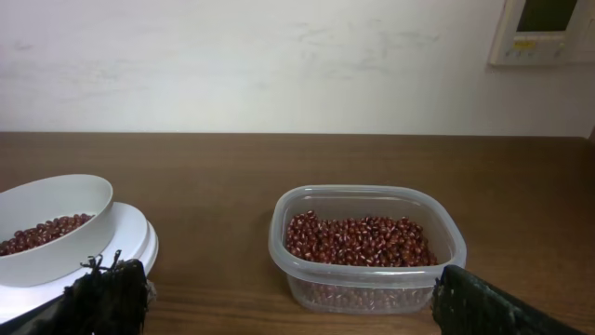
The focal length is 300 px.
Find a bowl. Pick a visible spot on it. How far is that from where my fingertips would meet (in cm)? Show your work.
Where the fingertips would meet: pixel (294, 277), depth: about 9.5 cm
Bowl: pixel (341, 288), depth: about 23.6 cm
Forward = object depth - fingertip depth = 23.6 - 9.5 = 14.1 cm
Right of the fingertips: about 3.7 cm
Down from the fingertips: about 6.1 cm
Total distance = sqrt(forward^2 + right^2 + down^2) = sqrt(14.1^2 + 3.7^2 + 6.1^2) = 15.8 cm
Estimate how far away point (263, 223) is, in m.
0.379
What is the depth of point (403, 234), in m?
0.294
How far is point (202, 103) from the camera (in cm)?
60.5
